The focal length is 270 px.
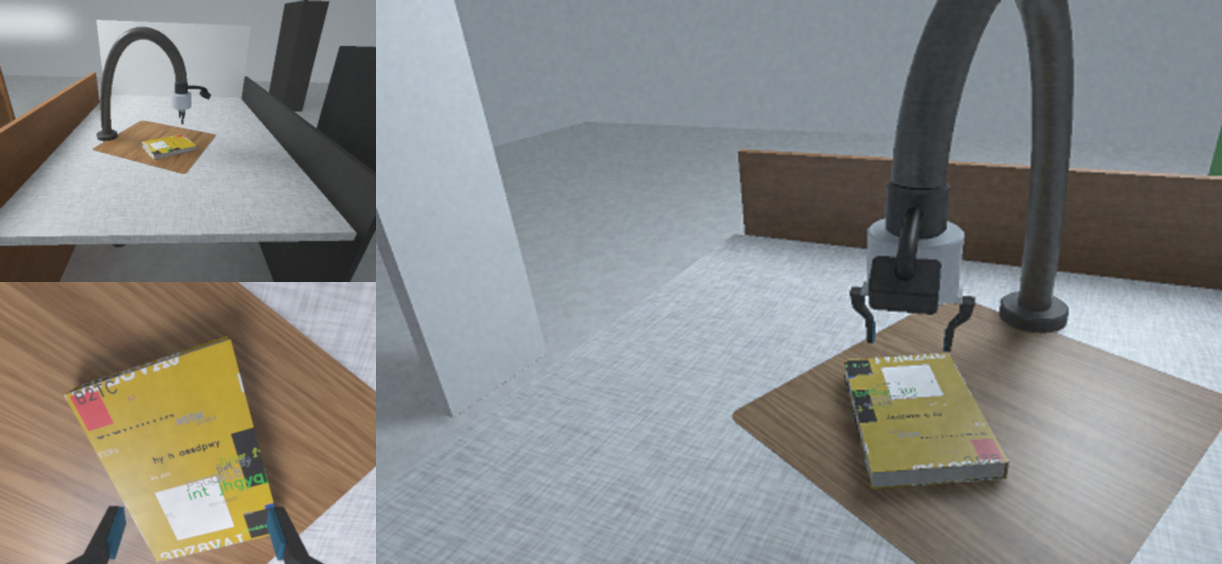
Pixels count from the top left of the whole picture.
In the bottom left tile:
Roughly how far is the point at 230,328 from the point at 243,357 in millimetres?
24

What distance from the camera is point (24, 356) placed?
21.5 centimetres

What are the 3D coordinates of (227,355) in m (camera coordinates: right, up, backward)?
(0.027, 0.047, -0.190)

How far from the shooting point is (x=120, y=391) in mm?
203

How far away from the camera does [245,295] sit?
0.634 feet

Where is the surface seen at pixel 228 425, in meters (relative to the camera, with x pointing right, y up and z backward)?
(0.032, -0.002, -0.212)

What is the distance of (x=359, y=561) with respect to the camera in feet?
0.99

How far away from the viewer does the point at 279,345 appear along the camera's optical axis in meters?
0.21

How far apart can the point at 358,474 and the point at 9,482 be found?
0.33 meters

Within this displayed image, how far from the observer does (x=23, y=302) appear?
0.20 metres

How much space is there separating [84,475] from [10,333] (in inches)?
5.18

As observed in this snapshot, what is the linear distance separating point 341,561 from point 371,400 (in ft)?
0.63

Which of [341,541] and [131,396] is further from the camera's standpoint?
[341,541]

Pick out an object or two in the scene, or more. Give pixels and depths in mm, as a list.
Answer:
- book [180, 449]: 221 mm

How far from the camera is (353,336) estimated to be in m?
0.20

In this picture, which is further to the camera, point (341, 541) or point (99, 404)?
point (341, 541)

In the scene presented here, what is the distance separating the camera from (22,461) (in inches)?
10.02
